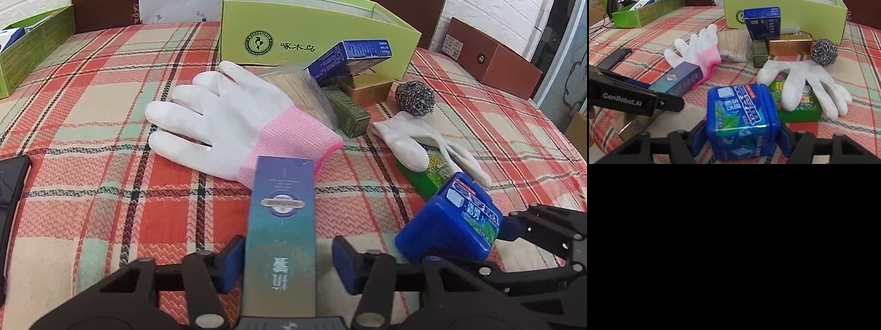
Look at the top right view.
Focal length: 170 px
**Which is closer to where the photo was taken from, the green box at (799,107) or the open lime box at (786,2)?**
The green box.

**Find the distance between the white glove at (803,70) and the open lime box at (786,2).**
7.0 in.

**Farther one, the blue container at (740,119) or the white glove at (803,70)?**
The white glove.

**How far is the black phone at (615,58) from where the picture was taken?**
13.0 in.

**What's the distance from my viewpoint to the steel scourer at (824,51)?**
9.3 in.

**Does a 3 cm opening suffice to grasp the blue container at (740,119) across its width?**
Nope.

